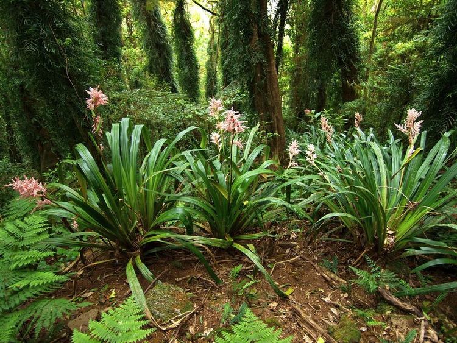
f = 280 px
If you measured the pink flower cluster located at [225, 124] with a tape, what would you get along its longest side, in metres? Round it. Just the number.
0.35
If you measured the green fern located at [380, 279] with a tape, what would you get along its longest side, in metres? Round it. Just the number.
0.37
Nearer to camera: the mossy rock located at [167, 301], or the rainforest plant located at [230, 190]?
mossy rock
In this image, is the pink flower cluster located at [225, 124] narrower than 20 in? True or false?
True
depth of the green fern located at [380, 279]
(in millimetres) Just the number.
1532
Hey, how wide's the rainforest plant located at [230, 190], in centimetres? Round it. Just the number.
92
